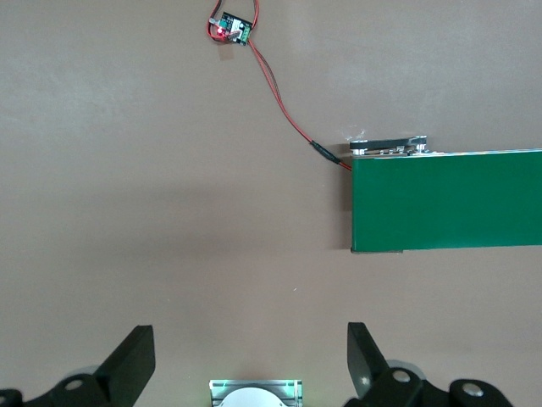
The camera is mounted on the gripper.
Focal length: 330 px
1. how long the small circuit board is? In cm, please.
4.9 cm
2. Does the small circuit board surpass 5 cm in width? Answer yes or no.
no
